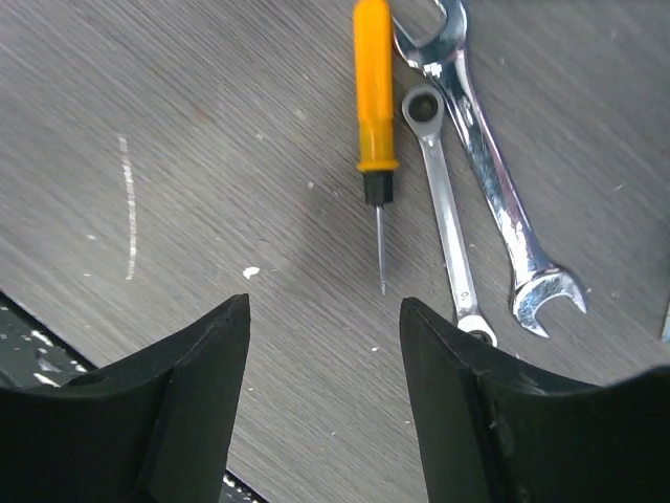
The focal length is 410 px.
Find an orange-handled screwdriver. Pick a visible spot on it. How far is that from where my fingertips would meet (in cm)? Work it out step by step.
Where the fingertips would meet: at (323, 305), depth ≈ 14.9 cm
Orange-handled screwdriver: at (373, 25), depth ≈ 17.2 cm
Ahead = object depth − fingertip depth = 17.2 − 14.9 = 2.3 cm
Right of the fingertips ≈ 2.1 cm
Down from the fingertips ≈ -11.5 cm
Distance = √(ahead² + right² + down²) = √(2.3² + 2.1² + (-11.5)²) = 11.9 cm
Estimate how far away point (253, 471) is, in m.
0.26
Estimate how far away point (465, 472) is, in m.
0.08
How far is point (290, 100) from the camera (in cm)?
19.7
